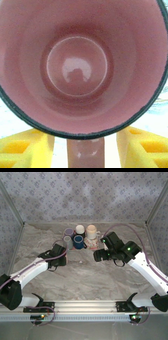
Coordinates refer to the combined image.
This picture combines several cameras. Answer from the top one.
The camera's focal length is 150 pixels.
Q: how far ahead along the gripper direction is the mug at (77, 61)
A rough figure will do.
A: approximately 0.10 m
